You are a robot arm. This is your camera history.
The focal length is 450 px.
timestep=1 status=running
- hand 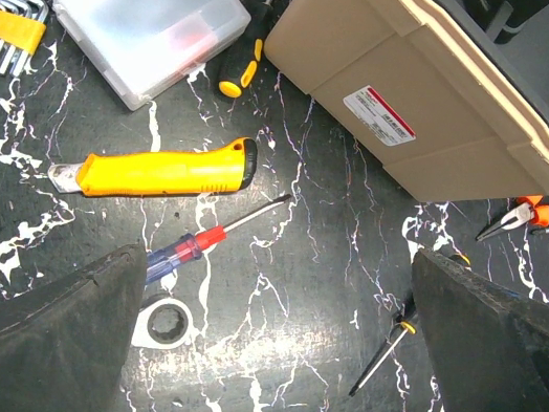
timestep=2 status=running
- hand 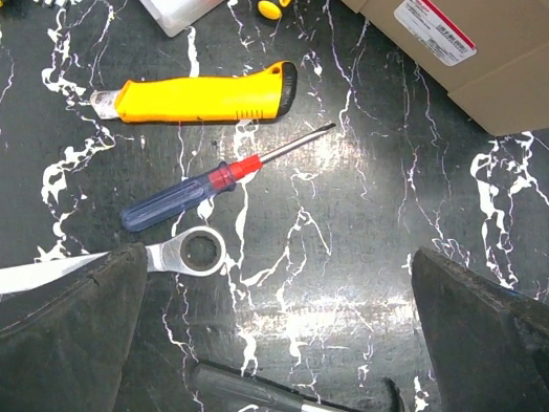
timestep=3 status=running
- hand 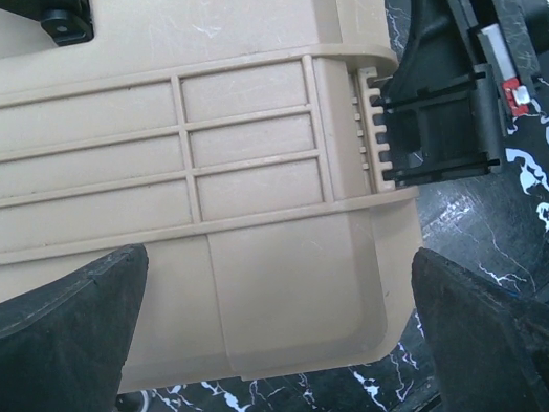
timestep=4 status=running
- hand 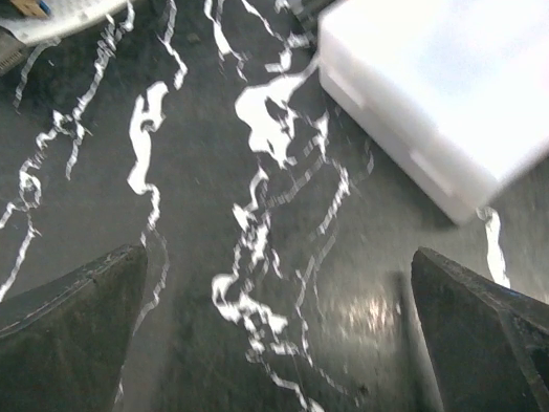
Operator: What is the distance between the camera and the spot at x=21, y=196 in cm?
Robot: 19.3 centimetres
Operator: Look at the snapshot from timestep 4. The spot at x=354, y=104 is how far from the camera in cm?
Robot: 17.7 centimetres
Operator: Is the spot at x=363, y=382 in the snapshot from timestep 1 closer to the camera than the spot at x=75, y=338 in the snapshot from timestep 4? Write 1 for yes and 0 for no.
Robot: 0
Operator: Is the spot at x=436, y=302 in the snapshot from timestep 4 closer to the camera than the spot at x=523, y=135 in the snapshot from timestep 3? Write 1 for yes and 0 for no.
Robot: 1
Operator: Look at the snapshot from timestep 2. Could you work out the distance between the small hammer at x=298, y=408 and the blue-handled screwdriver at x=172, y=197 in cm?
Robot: 17.5 centimetres
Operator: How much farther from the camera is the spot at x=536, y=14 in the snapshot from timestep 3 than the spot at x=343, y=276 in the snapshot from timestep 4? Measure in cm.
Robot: 5.5 centimetres
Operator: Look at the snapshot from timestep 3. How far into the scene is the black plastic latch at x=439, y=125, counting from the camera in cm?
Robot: 25.8 centimetres
